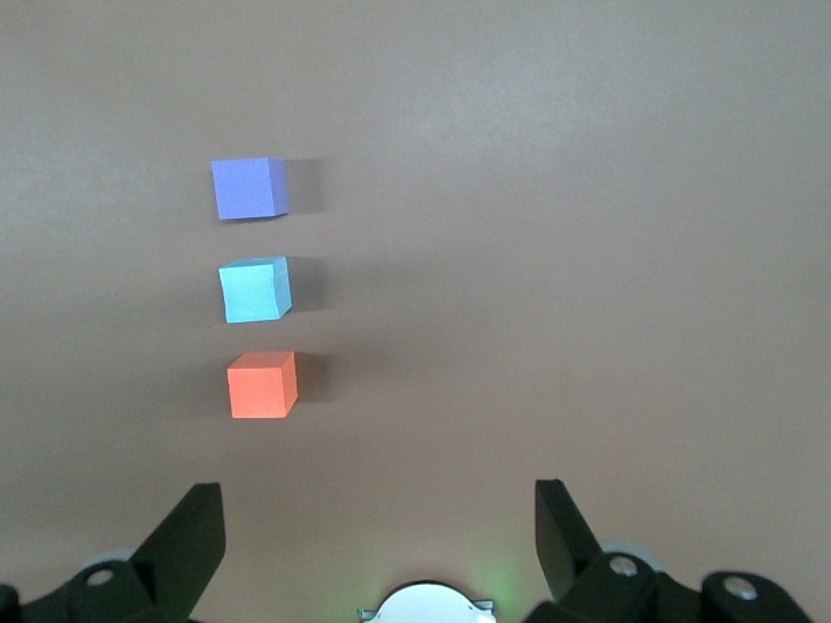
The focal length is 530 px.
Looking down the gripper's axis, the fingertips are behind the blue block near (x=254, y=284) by 40.4 cm.
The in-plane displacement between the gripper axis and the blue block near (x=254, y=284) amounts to 15.5 cm left and 2.7 cm up.
